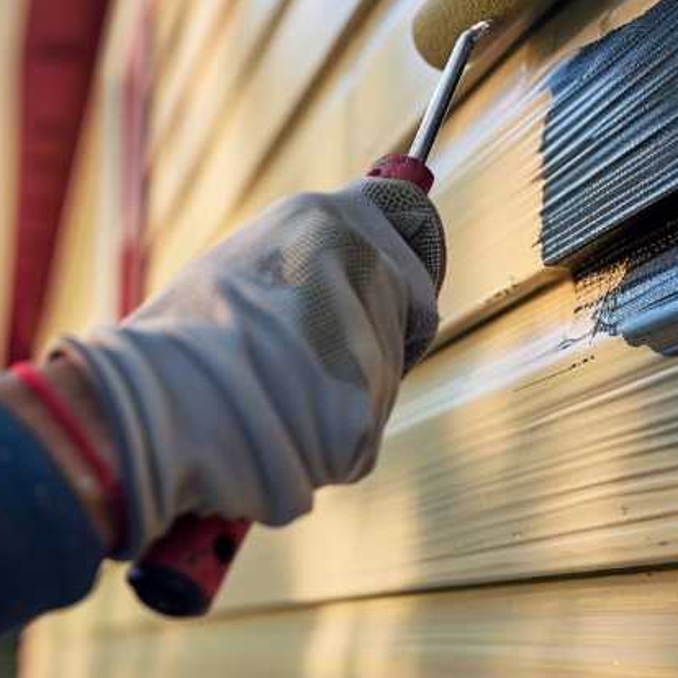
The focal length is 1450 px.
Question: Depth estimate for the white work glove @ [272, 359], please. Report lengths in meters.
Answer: Roughly 0.47 m

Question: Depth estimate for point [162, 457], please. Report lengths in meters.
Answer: Roughly 0.44 m

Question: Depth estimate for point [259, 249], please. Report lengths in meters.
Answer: Roughly 0.50 m

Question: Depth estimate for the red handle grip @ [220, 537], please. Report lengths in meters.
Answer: Roughly 0.48 m

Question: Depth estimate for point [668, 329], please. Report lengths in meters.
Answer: Roughly 0.54 m

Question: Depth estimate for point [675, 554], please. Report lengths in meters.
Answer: Roughly 0.52 m

